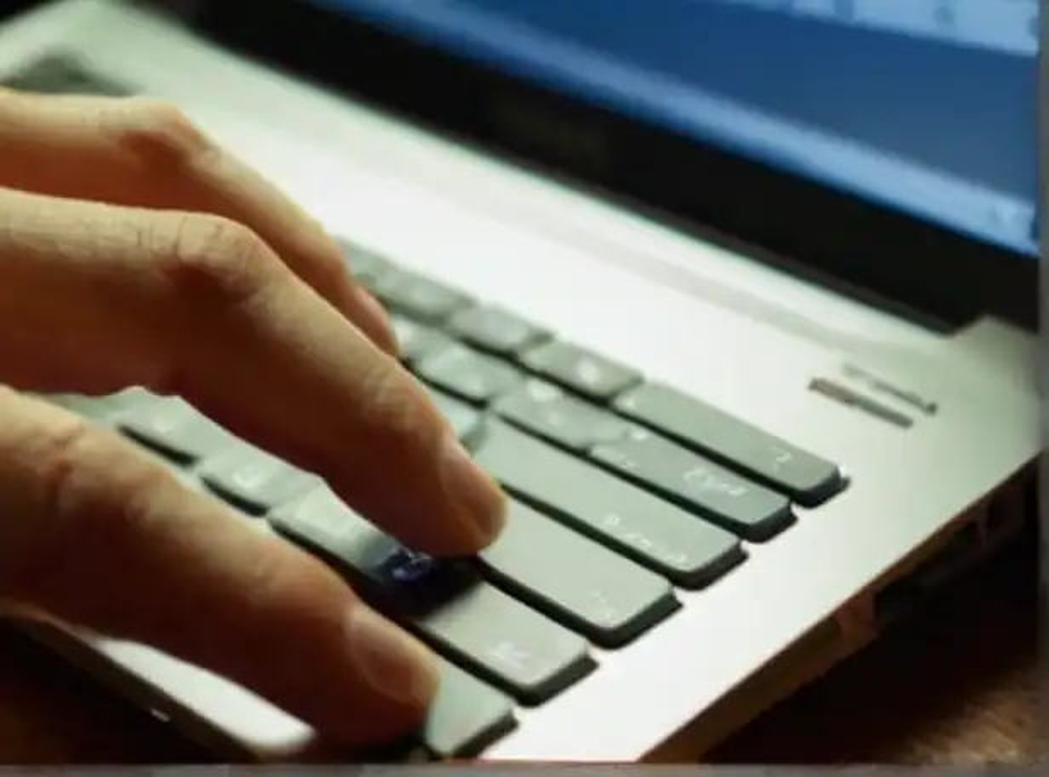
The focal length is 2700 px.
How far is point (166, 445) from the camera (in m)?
0.37
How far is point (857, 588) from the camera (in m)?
0.34
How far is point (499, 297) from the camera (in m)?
0.41
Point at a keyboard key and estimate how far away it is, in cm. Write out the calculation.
Pixel: (440, 600)
Opposite edges: (280, 508), (573, 682)
Size in pixels = sqrt((573 - 280)**2 + (682 - 508)**2) = 341 px
Physical size ~ 4.3 cm
Depth = focal length * physical size / size in pixels = 2700 * 4.3 / 341 = 34.0 cm
